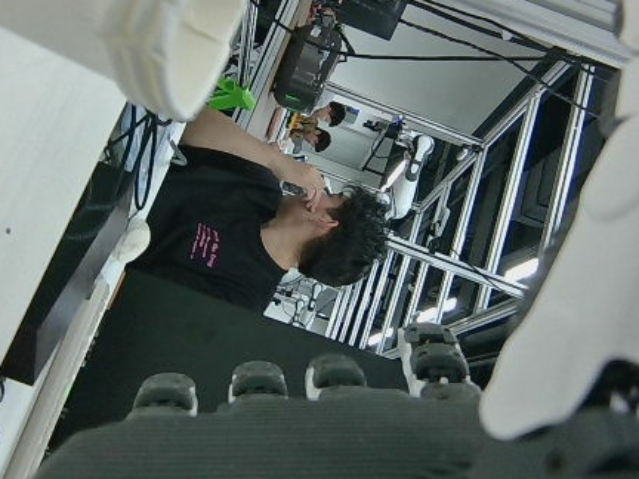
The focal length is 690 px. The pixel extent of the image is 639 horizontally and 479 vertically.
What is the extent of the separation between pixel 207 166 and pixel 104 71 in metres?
1.381

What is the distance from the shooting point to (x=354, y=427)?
9.8 centimetres

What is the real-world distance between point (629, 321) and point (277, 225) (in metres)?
1.479

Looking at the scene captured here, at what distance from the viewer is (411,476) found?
0.091 metres

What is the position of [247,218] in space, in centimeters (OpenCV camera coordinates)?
(-16.1, -4.8, 153.2)

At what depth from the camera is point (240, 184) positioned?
1.541 meters

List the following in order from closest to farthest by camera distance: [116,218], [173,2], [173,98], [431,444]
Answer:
[431,444]
[173,2]
[173,98]
[116,218]

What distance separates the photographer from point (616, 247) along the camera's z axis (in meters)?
0.084

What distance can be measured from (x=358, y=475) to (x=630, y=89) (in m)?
0.061

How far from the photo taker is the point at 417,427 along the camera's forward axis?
3.90 inches

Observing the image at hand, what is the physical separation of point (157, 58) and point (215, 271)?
52.68 inches

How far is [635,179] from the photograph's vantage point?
85 millimetres

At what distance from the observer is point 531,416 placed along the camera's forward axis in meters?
0.085

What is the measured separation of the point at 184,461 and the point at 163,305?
596 millimetres

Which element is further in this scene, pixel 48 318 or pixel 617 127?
pixel 48 318

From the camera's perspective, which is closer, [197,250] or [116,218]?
[116,218]

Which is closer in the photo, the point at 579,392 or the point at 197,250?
the point at 579,392

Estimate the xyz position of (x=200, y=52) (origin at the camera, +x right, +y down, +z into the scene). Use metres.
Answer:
(-0.031, -0.048, 0.174)

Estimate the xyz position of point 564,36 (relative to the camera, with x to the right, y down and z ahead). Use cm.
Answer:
(21.4, -17.8, 60.5)

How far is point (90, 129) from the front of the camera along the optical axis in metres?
0.481

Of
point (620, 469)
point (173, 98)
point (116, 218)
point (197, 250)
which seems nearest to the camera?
point (620, 469)

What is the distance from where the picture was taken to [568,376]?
3.26 inches
